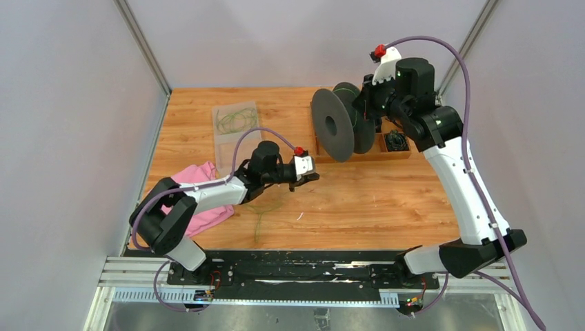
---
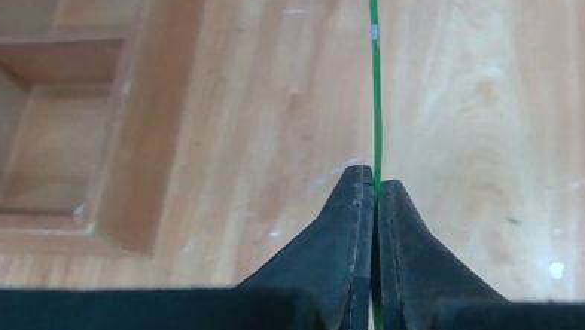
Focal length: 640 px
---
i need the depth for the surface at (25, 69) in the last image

~335 millimeters.

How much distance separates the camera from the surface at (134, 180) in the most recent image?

~289 millimeters.

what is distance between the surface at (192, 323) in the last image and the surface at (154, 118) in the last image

~275 millimeters.

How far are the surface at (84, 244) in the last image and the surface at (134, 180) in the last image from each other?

~32 millimeters.

